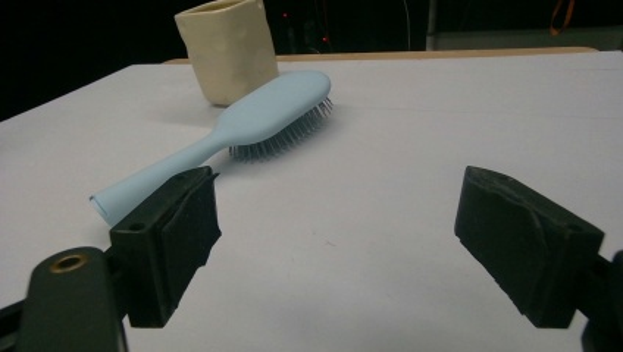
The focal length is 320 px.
[INFO] more distant: the point at (288, 189) or the point at (532, 267): point at (288, 189)
[INFO] the point at (532, 267) to the point at (268, 317) straight line (cm): 12.2
[INFO] closer to viewer the point at (40, 207) vs the point at (68, 74): point at (40, 207)
[INFO] which nearer the point at (603, 167) or the point at (268, 317): point at (268, 317)
